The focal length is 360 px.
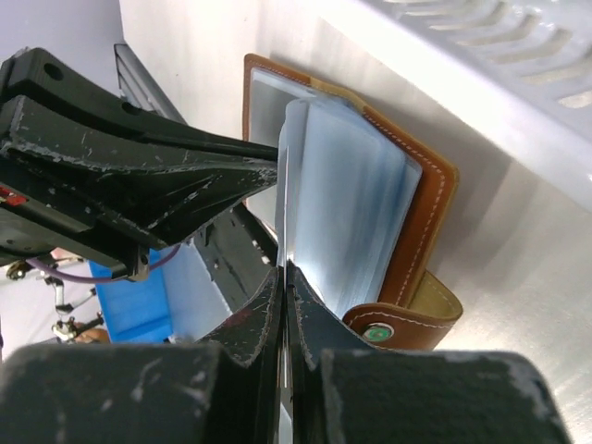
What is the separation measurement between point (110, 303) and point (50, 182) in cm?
56.8

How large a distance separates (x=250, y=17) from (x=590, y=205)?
0.215 metres

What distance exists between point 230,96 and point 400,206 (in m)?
0.187

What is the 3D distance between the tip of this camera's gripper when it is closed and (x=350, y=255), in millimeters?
32

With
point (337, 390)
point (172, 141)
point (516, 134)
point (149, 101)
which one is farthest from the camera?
point (149, 101)

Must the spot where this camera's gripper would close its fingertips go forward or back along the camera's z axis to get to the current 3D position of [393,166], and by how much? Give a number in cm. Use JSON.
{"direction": "back", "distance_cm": 2.0}

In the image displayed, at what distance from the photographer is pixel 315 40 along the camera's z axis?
0.175m

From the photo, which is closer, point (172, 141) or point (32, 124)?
point (32, 124)

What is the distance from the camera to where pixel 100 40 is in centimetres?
56.5

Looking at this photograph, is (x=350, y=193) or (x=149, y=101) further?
(x=149, y=101)

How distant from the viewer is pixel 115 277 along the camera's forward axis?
0.189m

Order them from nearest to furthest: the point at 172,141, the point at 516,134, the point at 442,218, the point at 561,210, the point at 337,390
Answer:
the point at 337,390 < the point at 516,134 < the point at 561,210 < the point at 442,218 < the point at 172,141

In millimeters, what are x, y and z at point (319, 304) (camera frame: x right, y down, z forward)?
(7, 22, 101)

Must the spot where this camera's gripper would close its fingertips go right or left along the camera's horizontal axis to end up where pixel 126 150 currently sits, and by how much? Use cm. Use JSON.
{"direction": "left", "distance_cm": 6.9}

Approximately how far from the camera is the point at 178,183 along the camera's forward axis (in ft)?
0.601

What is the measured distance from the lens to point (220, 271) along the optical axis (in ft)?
1.211

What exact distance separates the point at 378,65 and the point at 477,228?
0.075 meters

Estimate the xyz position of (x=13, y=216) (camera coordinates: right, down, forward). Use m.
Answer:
(-0.111, -0.003, 0.140)

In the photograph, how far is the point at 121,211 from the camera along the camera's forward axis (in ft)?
0.566

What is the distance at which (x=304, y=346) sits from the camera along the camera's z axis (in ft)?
0.237

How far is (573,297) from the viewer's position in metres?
0.106

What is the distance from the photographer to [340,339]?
0.078 meters

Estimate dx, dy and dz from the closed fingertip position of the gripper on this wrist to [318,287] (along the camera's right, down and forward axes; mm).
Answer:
(15, 12, 37)

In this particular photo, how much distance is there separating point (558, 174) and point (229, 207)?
0.530 ft

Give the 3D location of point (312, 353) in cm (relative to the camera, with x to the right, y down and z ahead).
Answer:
(0.3, 2.4, 6.7)

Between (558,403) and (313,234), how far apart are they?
111mm

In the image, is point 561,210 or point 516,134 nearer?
point 516,134
